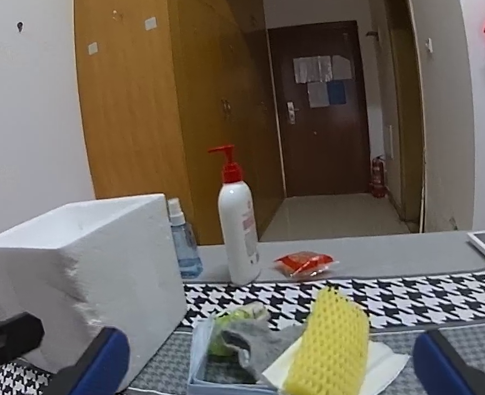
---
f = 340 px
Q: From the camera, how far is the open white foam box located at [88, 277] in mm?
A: Roughly 268 mm
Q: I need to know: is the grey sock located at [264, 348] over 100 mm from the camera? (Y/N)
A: Y
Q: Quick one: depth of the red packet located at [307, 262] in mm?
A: Roughly 471 mm
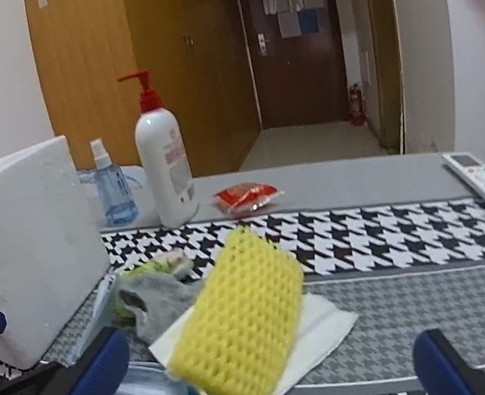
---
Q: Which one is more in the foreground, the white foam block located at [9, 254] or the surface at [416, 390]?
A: The surface at [416, 390]
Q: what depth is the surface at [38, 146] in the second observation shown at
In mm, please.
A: Roughly 306 mm
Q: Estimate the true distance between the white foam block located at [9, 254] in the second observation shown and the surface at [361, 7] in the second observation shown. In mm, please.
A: Roughly 3250 mm
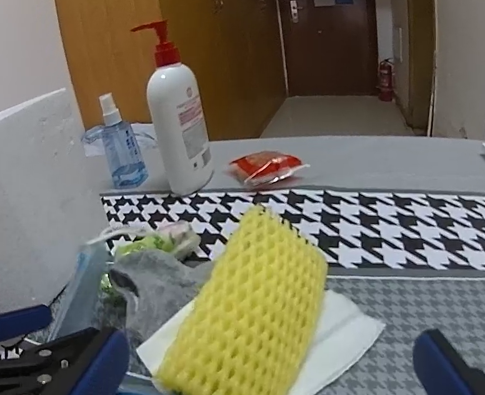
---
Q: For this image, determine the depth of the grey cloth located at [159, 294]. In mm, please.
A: Roughly 209 mm
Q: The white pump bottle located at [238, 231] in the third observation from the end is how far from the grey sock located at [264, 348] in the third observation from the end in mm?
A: Roughly 196 mm
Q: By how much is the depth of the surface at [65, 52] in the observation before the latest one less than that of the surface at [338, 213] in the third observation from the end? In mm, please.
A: 1865 mm
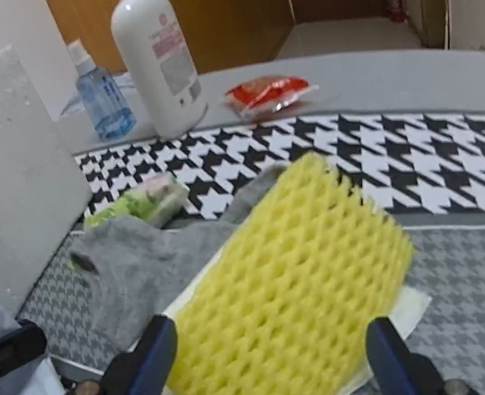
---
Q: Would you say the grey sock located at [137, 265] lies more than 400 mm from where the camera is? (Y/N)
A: N
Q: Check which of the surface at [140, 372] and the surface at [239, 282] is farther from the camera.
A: The surface at [239, 282]
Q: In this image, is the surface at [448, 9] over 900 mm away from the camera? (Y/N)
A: Y
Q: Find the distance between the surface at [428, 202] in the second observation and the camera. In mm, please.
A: Roughly 360 mm
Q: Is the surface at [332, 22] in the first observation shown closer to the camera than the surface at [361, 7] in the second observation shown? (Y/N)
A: N
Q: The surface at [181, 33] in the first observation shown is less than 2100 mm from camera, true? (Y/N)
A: Y
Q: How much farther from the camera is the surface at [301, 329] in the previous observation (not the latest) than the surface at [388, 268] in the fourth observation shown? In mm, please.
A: 43 mm
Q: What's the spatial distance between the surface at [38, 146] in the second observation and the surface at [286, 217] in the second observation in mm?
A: Roughly 288 mm
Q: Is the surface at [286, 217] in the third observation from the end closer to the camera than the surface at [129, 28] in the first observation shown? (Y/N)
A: Y
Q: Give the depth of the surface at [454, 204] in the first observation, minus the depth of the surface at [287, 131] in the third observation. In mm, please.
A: -1359 mm
